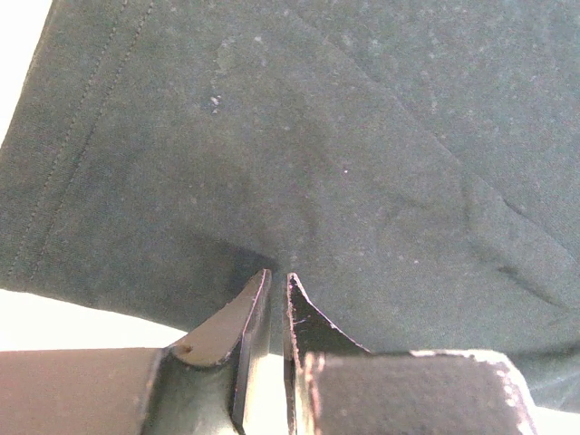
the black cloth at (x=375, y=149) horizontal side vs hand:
right
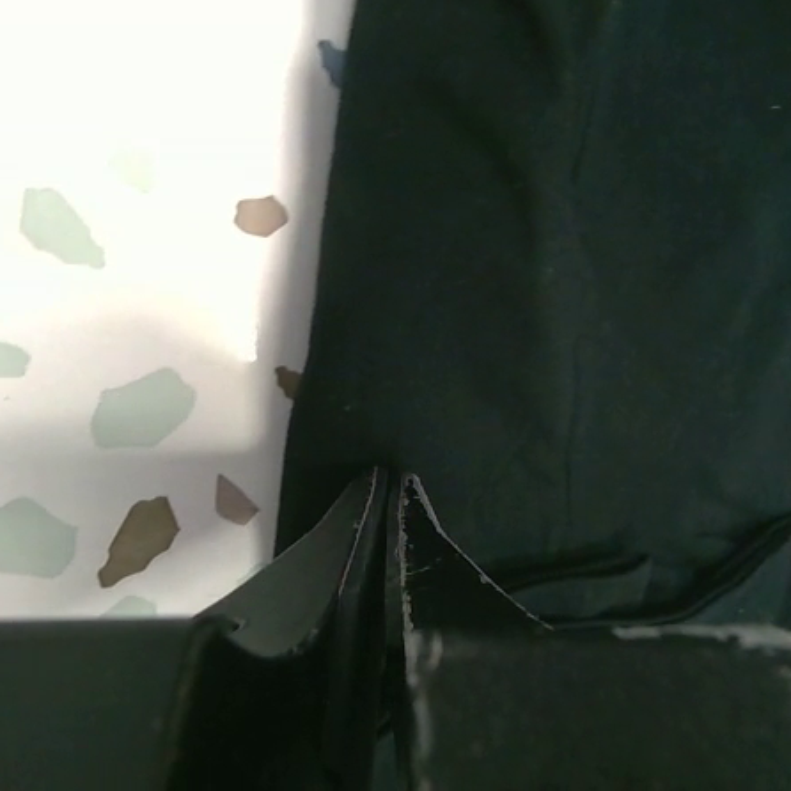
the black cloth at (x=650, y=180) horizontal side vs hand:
right
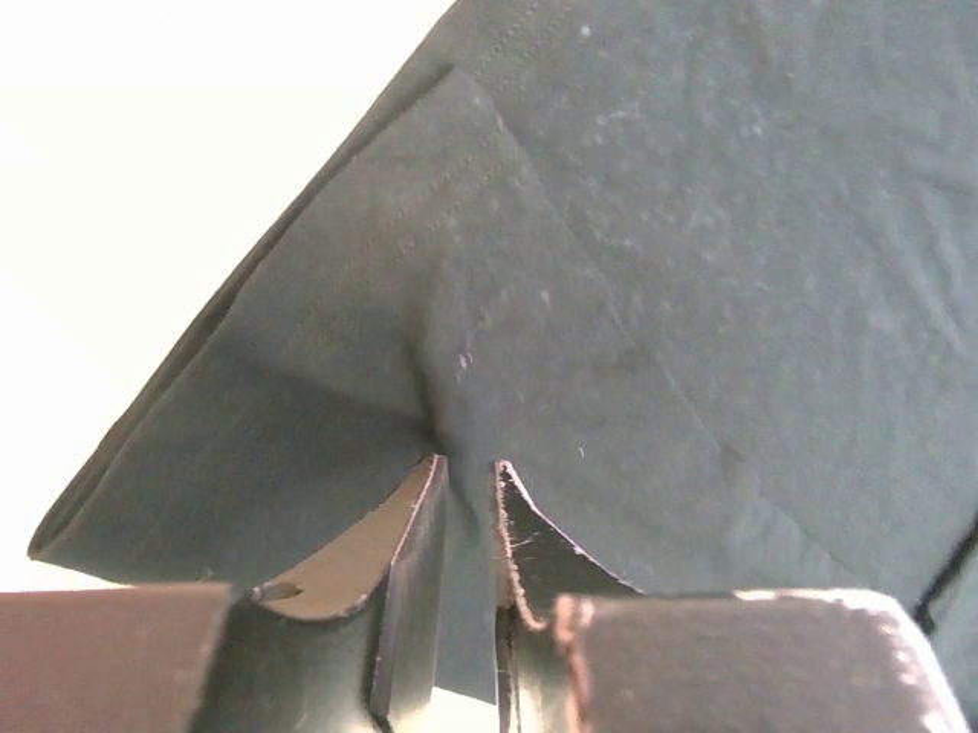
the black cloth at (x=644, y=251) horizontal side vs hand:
right
